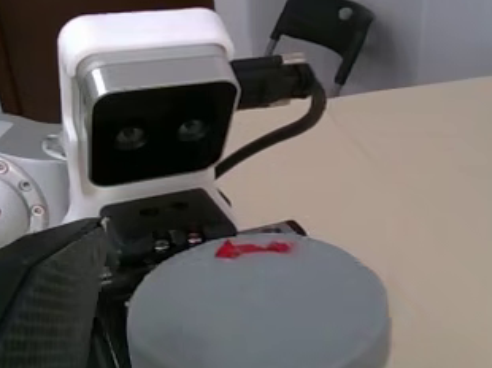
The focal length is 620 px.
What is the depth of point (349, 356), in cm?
9.7
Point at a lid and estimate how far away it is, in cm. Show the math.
Pixel: (261, 332)
Endpoints: (129, 342), (389, 321)
Apparent size = √((389 − 129)² + (342 − 321)²) = 261 px
Actual size ≈ 4.3 cm
Depth = focal length × actual size ÷ apparent size = 620 × 4.3 ÷ 261 = 10.2 cm
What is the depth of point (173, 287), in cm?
11.5
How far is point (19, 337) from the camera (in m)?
0.067
